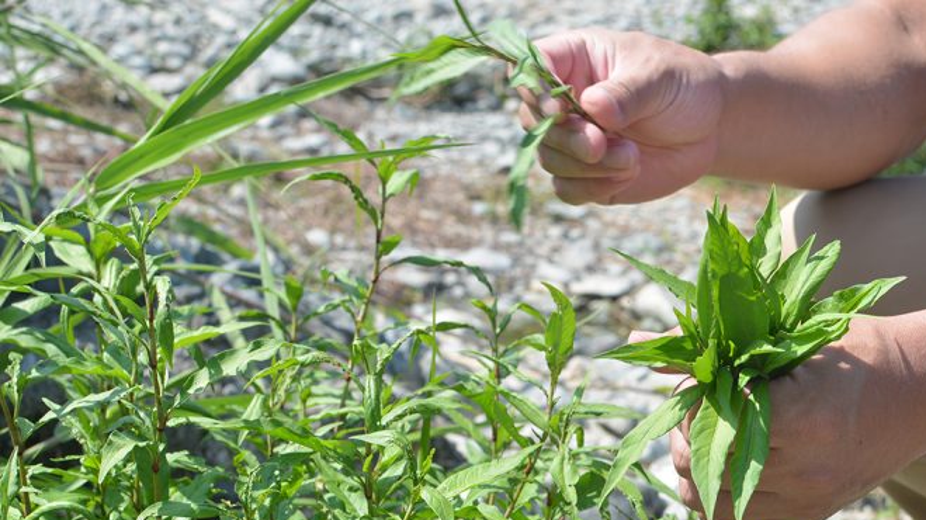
Range to the pointed leaf at <713, 440>? No need to be exact. 924 millimeters.
what is distance between the cut sprig in hand at <737, 347> and the pointed leaf at <713, 440>
No need to be exact. 51 millimeters.
